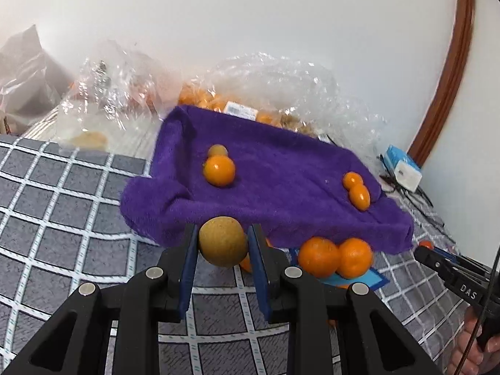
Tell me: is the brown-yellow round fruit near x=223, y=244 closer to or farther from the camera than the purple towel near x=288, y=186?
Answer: closer
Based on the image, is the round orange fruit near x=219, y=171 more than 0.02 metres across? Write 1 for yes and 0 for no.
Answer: 1
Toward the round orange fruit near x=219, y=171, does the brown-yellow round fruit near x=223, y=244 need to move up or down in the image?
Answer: up
